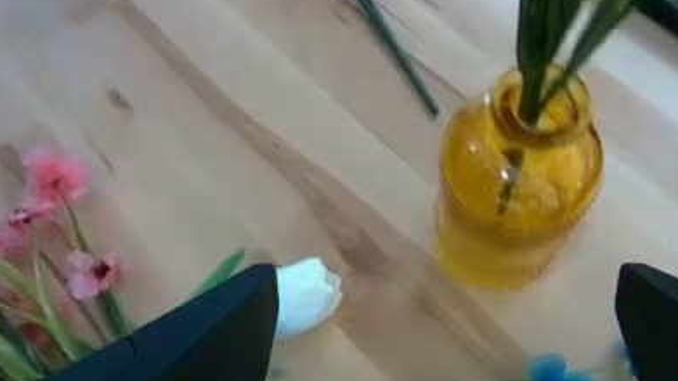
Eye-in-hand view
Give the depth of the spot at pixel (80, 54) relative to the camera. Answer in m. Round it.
0.39 m
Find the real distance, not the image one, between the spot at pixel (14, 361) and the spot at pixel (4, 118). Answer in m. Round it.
0.16 m
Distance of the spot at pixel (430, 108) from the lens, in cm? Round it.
34 cm
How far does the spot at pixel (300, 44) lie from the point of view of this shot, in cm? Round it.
37 cm
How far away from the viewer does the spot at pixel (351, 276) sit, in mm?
300 mm
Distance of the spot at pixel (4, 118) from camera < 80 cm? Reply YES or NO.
YES
